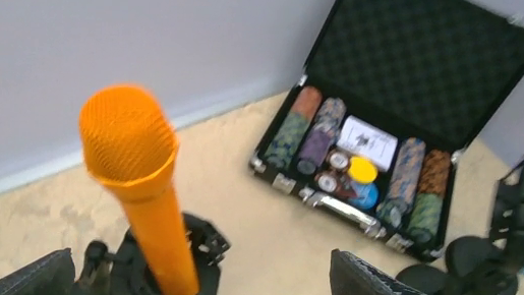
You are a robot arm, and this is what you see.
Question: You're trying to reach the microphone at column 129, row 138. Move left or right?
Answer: Left.

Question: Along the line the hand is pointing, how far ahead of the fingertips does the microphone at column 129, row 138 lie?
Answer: About 7.2 centimetres.

